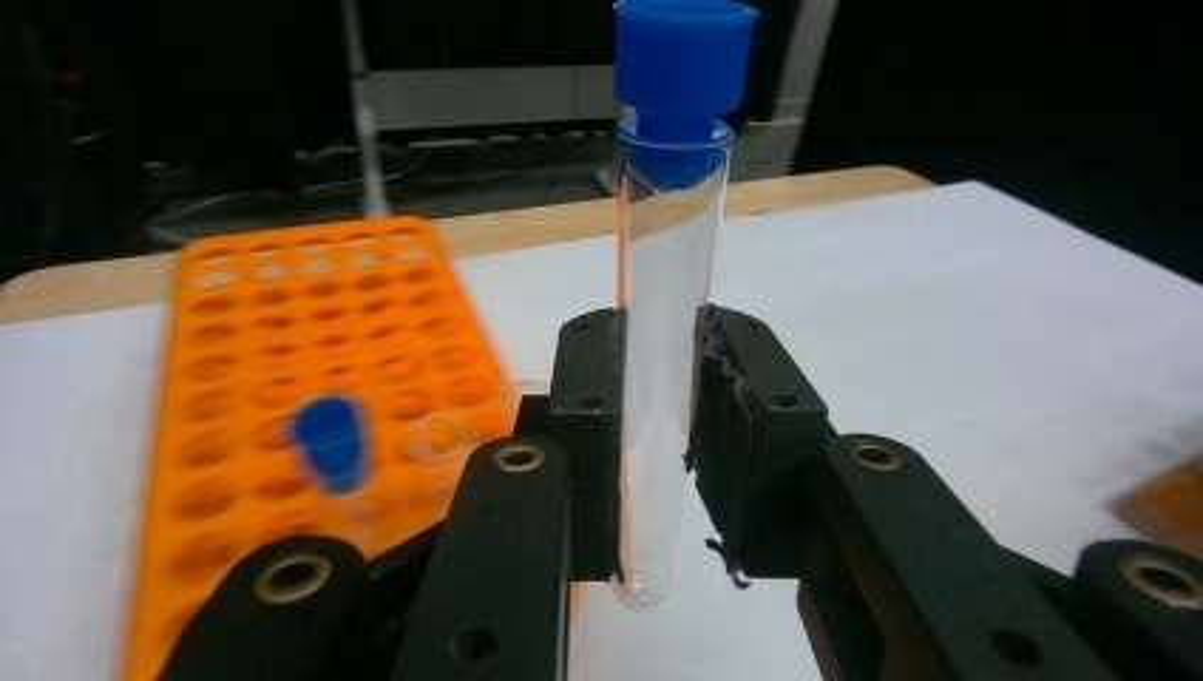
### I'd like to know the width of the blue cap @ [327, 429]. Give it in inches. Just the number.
0.5

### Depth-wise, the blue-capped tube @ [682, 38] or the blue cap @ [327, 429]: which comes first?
blue-capped tube

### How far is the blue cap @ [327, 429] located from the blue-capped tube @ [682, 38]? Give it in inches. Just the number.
4.5

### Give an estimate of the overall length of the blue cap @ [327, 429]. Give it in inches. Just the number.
0.9

